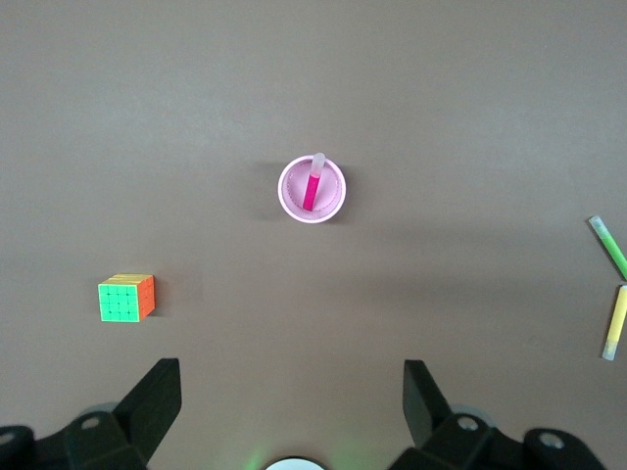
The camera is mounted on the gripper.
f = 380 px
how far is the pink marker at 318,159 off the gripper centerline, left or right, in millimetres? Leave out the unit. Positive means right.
13
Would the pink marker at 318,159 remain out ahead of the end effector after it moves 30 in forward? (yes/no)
No
